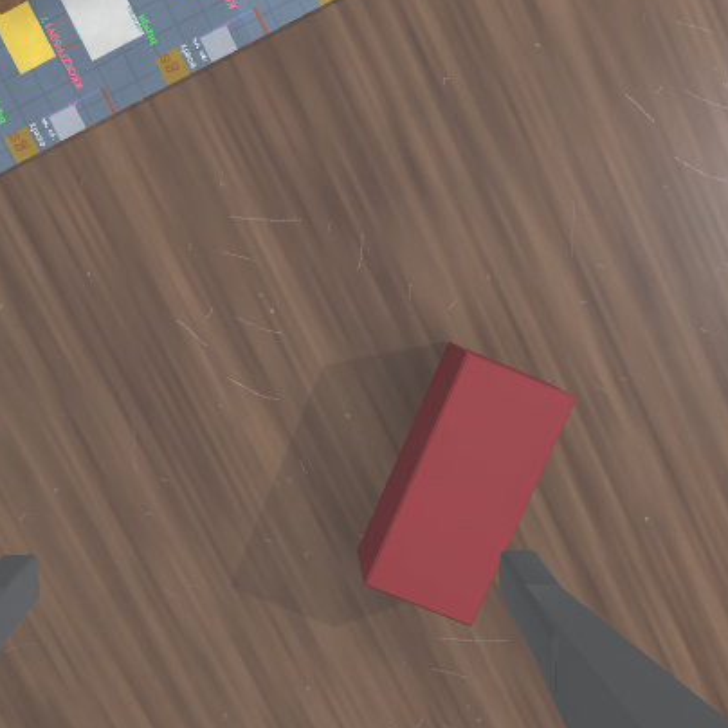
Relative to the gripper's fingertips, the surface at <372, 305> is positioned 29 millimetres to the right, 49 millimetres up and 101 millimetres forward.
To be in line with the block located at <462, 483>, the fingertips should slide 55 millimetres to the right.
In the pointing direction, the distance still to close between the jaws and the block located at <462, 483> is 72 millimetres.
